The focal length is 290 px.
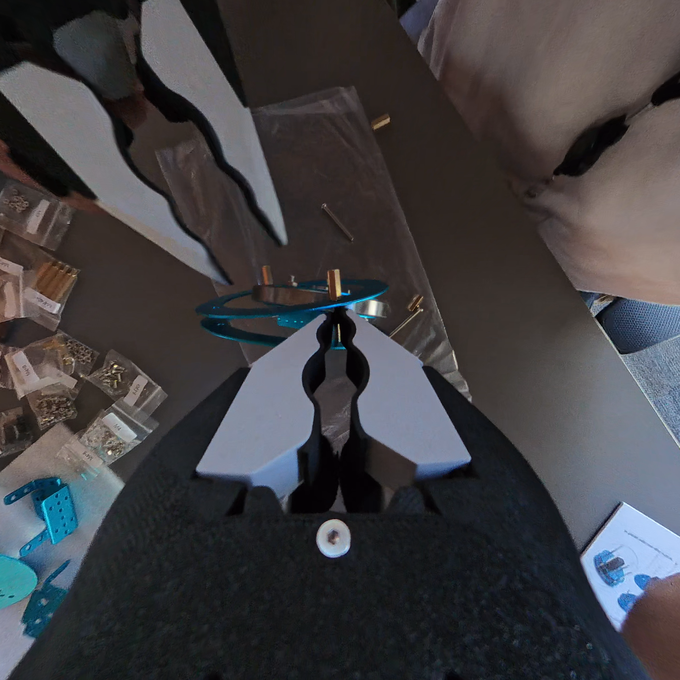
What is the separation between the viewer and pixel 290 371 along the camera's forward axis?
93 millimetres

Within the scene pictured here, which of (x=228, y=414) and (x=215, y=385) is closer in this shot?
(x=228, y=414)

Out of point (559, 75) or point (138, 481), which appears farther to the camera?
point (559, 75)

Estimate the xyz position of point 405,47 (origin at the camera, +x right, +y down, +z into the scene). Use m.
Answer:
(0.052, -0.234, 0.228)

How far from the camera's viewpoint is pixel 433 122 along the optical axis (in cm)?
23.5

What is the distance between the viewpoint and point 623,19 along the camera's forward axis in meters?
0.144

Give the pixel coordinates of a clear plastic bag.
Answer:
(331, 165)

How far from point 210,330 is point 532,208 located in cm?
27.8

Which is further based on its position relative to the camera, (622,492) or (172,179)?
(622,492)

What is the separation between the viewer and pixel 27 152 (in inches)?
4.15

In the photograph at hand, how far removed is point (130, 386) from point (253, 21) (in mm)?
321

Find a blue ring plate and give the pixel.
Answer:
(300, 310)

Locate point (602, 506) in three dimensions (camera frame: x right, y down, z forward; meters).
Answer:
(0.251, 0.159, 0.273)

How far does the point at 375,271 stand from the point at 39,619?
0.432 m

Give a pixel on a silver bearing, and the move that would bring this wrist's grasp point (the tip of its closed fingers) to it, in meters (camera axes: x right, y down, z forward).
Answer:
[371,307], offset (0.018, -0.004, 0.006)

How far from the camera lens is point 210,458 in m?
0.067

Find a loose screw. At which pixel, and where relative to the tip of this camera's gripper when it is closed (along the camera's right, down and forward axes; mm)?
(336,222), offset (-3, -85, 89)

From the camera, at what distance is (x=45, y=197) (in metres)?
0.240

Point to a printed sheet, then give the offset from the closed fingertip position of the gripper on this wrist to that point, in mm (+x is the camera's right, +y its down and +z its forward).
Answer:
(633, 563), offset (285, 231, 125)

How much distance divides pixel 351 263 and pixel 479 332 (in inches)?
5.09

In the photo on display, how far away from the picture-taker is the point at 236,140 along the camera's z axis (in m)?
0.133

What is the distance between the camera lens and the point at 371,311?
15.9 centimetres
